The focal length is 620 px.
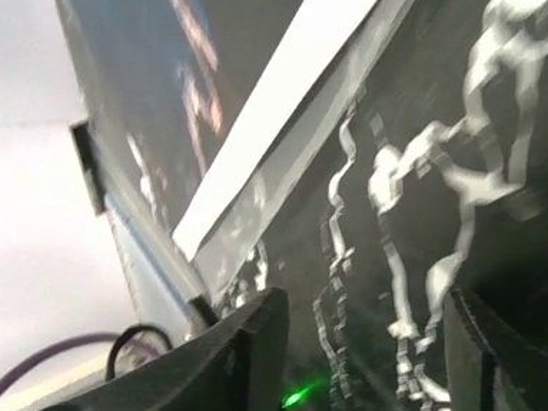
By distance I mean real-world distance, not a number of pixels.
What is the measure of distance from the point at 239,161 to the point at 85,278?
43.4 cm

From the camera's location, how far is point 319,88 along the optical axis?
0.540 feet

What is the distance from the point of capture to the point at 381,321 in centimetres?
18.7

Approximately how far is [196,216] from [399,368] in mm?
161

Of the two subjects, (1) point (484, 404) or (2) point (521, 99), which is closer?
(1) point (484, 404)

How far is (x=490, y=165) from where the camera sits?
120 millimetres

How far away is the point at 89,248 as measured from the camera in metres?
0.62

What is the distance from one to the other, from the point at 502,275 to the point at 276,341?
5.1 centimetres

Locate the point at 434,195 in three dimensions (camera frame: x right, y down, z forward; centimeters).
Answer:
(3.7, -0.2, 14.0)

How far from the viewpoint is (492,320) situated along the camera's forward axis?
0.367 feet

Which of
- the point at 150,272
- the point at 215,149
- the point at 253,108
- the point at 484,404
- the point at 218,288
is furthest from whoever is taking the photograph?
the point at 150,272

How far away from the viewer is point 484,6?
0.11m

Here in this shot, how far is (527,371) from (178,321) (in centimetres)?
42.6

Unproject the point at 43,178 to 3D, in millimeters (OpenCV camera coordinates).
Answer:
(-184, -21, 554)

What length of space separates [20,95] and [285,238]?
34.6cm

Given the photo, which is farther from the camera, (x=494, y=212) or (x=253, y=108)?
(x=253, y=108)

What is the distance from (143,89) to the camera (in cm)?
33.1

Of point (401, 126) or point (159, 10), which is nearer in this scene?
point (401, 126)

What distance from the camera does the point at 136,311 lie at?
26.75 inches

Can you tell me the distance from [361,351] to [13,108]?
39.0cm

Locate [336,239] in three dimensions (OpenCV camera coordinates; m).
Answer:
(0.020, 0.011, 0.193)

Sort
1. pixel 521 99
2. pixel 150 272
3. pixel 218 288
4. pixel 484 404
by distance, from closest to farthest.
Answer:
pixel 484 404 < pixel 521 99 < pixel 218 288 < pixel 150 272

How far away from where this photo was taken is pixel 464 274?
140mm
